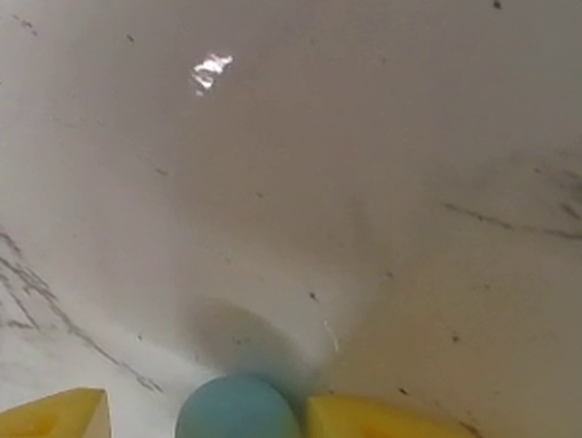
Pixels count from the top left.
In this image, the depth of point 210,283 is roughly 91 millimetres.
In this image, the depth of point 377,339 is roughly 85 millimetres.
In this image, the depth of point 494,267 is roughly 74 millimetres.
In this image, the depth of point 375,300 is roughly 82 millimetres.
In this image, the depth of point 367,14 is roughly 64 millimetres.
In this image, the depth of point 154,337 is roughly 100 millimetres.
